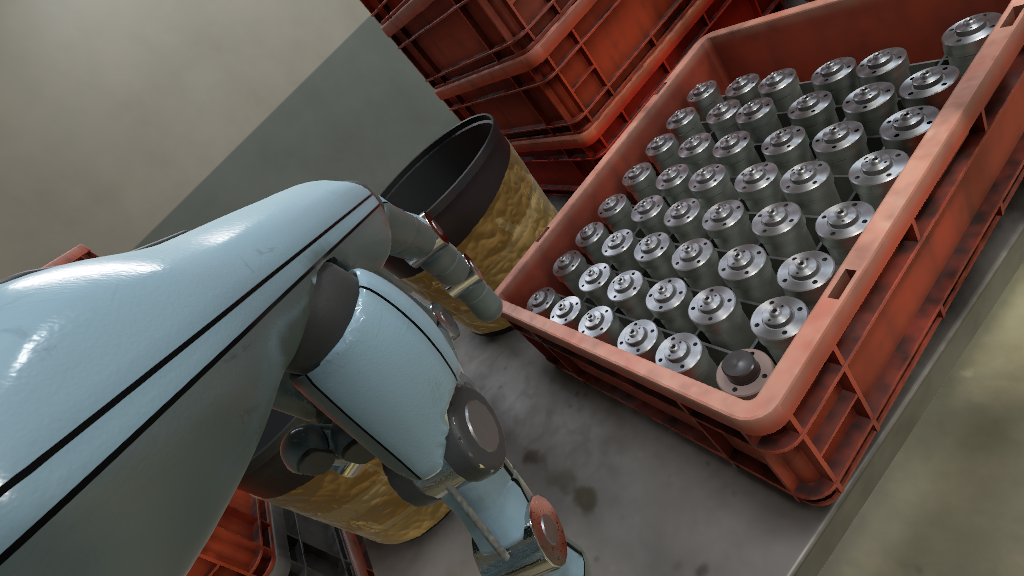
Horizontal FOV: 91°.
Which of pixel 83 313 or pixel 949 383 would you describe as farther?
pixel 949 383

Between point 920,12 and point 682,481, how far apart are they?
42.2cm

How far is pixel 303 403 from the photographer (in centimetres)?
17.3

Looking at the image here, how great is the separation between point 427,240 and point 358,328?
96 millimetres

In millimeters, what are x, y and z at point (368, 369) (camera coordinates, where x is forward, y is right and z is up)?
(103, -29, -17)

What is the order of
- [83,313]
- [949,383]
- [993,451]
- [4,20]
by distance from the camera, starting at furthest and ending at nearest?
[4,20] > [949,383] > [993,451] > [83,313]

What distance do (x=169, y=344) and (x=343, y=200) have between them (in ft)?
0.233

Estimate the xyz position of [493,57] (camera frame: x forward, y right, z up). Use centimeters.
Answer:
(61.2, -2.2, 27.8)

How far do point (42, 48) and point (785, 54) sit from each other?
1752mm

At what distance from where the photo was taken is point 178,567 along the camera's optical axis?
0.061 meters

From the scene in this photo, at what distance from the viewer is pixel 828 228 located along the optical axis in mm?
325

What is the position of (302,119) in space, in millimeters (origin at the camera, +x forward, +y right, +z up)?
(1641, -678, 545)

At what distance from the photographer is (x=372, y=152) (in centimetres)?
176.4

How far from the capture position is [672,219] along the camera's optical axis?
433 millimetres

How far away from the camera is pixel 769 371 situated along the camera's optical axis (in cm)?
28.8

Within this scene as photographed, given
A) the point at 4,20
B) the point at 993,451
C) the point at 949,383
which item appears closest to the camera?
the point at 993,451

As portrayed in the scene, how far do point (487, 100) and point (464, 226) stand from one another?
0.254 m

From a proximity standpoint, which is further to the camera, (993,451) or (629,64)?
(993,451)

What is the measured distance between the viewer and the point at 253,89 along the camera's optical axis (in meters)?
1.561

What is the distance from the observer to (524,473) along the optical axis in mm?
486

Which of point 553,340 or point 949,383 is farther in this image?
point 949,383

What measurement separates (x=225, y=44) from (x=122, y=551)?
1.822 metres

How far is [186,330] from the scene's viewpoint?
0.066 metres
